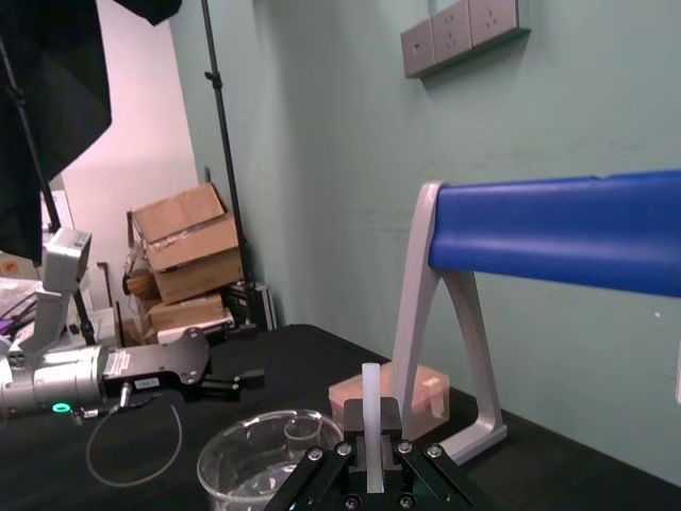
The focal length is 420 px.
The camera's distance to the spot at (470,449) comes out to 16.1 inches.
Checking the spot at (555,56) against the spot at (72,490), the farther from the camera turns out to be the spot at (555,56).
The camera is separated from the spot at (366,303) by 47.5 inches.
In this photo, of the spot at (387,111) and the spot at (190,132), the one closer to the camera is the spot at (387,111).
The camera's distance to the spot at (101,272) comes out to 91.5 inches.
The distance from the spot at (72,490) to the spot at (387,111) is 34.5 inches.
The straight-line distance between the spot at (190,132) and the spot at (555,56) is 87.3 inches.
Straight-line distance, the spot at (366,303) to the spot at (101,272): 71.2 inches.
